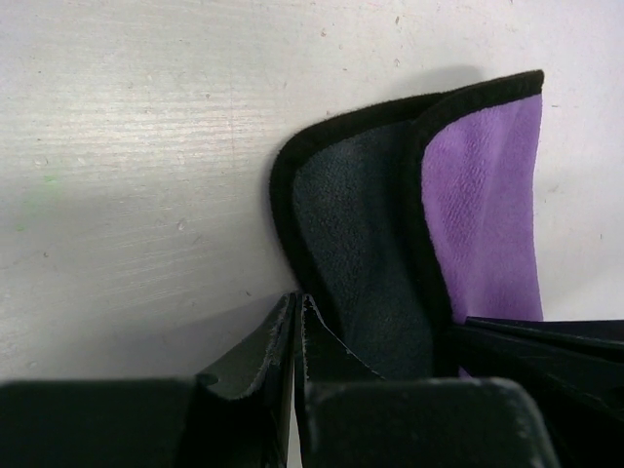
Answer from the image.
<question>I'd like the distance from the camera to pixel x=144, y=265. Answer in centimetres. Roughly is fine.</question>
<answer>around 12 centimetres</answer>
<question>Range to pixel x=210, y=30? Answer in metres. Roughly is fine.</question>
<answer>around 0.12 metres</answer>
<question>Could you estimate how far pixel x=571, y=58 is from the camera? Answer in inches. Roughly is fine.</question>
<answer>around 11 inches</answer>
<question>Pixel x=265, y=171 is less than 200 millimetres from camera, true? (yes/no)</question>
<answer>yes</answer>
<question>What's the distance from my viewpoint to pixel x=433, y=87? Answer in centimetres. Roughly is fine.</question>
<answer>around 19 centimetres</answer>
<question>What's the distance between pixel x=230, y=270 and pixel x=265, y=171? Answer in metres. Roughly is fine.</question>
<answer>around 0.04 metres</answer>
